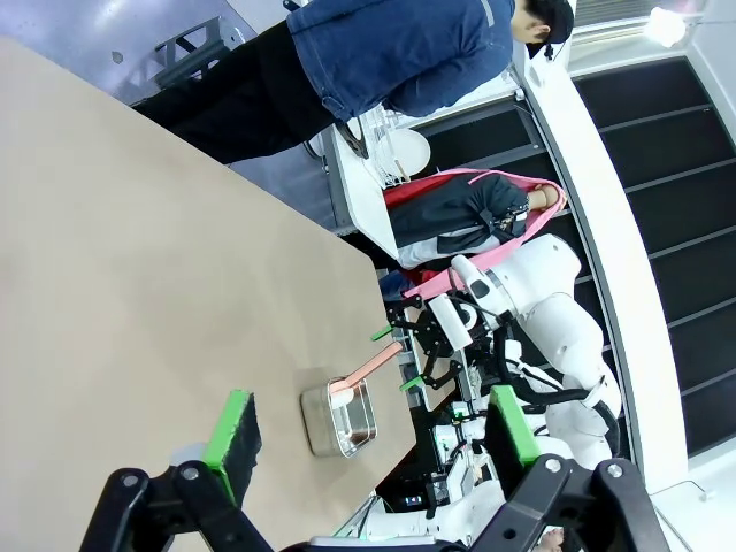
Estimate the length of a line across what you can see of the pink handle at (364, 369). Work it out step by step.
Actual span ≈ 13.7 cm
Endpoints: (330, 393), (401, 345)
Span in the image = √((401 − 330)² + (393 − 345)²) = 86 px
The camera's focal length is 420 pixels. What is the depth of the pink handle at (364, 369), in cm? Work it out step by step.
Depth = focal length × actual span / span in the image = 420 × 13.7 / 86 = 66.9 cm
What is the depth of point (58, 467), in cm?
23.3
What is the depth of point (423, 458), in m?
1.95
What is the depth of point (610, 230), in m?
4.21
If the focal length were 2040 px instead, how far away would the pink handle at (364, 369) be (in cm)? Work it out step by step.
Depth = focal length × actual span / span in the image = 2040 × 13.7 / 86 = 325.0 cm
